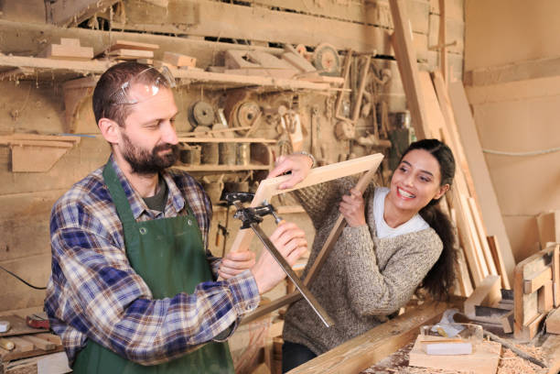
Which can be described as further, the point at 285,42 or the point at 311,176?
the point at 285,42

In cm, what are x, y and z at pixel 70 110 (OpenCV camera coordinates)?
(-127, -46, 315)

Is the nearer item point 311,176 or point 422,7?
point 311,176

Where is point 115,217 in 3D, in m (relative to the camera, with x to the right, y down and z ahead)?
(-0.54, 0.10, 1.71)

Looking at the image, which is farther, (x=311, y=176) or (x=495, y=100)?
(x=495, y=100)

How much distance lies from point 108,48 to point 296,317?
69.0 inches

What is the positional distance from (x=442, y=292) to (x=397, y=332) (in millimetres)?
578

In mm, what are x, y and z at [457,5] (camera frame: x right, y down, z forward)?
(1990, -2021, 5848)

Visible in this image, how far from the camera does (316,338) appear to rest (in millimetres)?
2512

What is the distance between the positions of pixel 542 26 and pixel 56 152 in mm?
4639

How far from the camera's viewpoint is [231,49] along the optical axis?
3.98 meters

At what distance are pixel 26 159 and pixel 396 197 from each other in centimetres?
214

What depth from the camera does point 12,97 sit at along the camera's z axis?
304 centimetres

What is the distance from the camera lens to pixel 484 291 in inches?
105

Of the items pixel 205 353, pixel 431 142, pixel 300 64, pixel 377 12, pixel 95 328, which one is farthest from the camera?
pixel 377 12

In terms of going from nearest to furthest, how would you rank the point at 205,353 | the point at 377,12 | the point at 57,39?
the point at 205,353
the point at 57,39
the point at 377,12

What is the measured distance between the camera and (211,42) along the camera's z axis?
387 cm

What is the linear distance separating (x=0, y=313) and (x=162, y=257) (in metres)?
1.83

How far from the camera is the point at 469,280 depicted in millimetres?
4699

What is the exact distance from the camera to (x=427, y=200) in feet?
8.31

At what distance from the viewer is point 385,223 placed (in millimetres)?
2547

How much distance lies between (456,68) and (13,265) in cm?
483

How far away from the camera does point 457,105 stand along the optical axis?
5.36 meters
